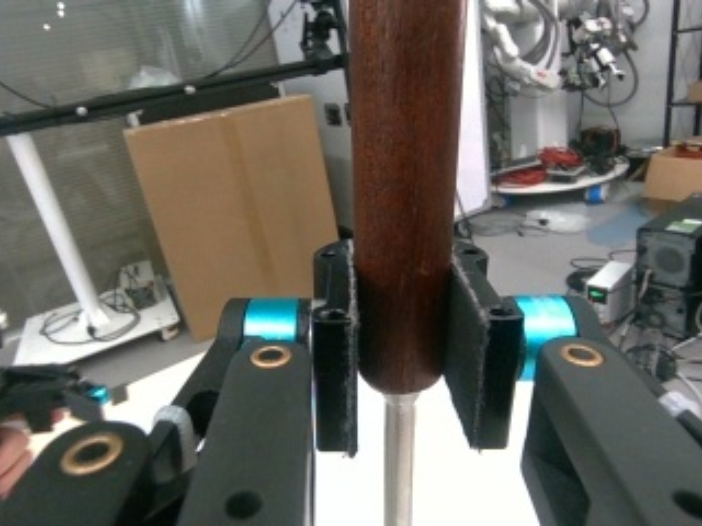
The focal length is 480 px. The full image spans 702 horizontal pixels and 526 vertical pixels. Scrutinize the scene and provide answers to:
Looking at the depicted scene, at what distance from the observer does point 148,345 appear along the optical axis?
2.046 meters

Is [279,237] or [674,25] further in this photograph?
[674,25]

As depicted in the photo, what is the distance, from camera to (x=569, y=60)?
274.5cm

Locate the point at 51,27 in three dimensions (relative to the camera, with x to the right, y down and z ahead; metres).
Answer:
(-1.380, -1.086, 2.157)

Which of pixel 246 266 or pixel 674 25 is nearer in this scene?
pixel 246 266

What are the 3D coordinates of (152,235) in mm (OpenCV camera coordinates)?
(-1019, -140, 2423)

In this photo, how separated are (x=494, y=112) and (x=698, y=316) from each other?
1.921m

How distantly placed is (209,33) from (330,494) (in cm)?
256.9

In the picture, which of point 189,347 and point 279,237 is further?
point 279,237

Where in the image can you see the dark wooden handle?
[406, 198]

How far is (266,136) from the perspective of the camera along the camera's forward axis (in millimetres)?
1981

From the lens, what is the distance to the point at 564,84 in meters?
2.788

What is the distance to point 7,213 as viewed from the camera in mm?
2256

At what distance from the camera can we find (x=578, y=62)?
2.652 metres

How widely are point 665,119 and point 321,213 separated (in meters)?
2.014

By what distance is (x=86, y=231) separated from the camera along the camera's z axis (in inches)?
90.17

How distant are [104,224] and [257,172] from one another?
901 millimetres

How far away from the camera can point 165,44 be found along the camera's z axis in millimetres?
2379
